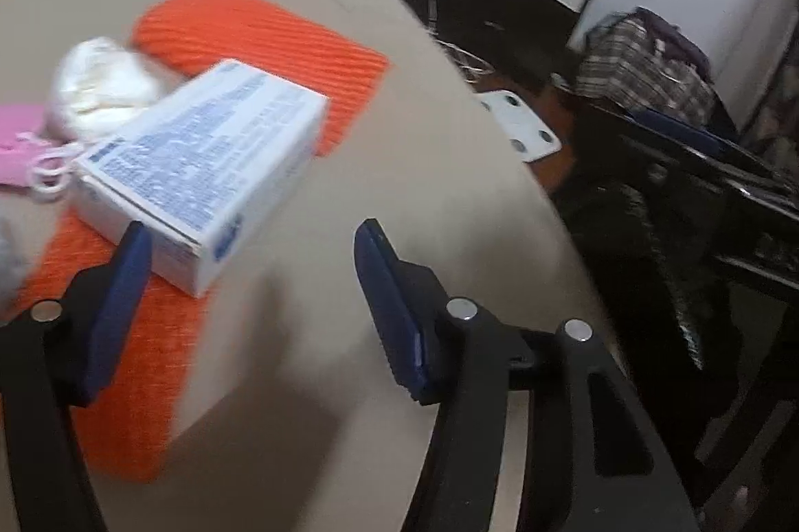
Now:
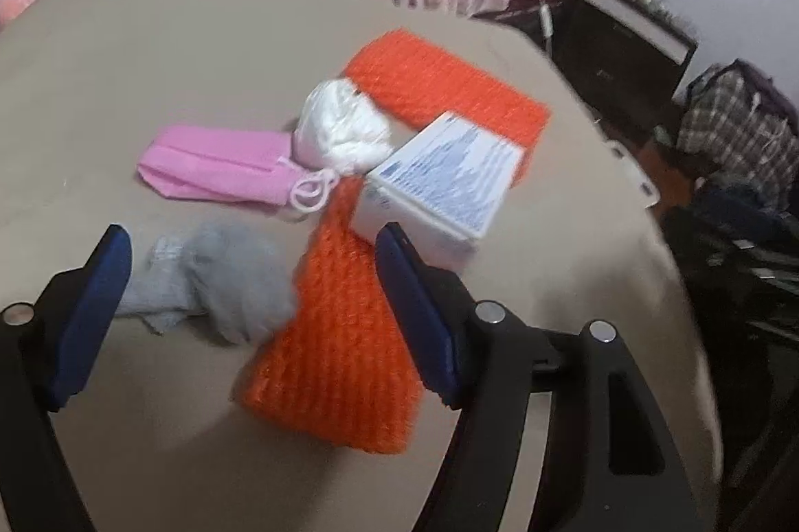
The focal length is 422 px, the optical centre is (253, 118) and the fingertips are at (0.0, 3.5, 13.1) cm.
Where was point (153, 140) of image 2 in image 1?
out of view
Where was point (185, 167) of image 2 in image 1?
out of view
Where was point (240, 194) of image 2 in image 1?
out of view
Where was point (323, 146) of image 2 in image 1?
[65, 116]
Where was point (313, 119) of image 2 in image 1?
[55, 86]
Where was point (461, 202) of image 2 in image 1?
[192, 186]
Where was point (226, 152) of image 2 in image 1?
out of view
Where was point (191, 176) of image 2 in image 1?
out of view
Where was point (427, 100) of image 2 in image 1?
[226, 54]
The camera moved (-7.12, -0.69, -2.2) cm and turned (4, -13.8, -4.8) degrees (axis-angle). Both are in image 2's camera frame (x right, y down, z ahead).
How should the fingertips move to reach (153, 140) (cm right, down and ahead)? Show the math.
In image 1: out of view, so can't triangulate
Estimated depth ≈ 22.1 cm
Right of the camera = (x - centre x) · depth / focal length = (153 - 253) · 22.1 / 422 = -5.2 cm
Down from the camera = (y - centre y) · depth / focal length = (140 - 118) · 22.1 / 422 = 1.2 cm
Offset = (right, down, depth) - fingertips = (-5.2, 1.2, 22.1) - (0.0, 3.5, 13.1) = (-5.2, -2.3, 9.0) cm
Would closing now pinch that exact spot? no
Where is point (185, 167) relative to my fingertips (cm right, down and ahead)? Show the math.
In image 1: out of view, so can't triangulate
Estimated depth ≈ 20.5 cm
Right of the camera = (x - centre x) · depth / focal length = (185 - 253) · 20.5 / 422 = -3.3 cm
Down from the camera = (y - centre y) · depth / focal length = (167 - 118) · 20.5 / 422 = 2.4 cm
Offset = (right, down, depth) - fingertips = (-3.3, 2.4, 20.5) - (0.0, 3.5, 13.1) = (-3.3, -1.1, 7.4) cm
Would closing now pinch that exact spot? no
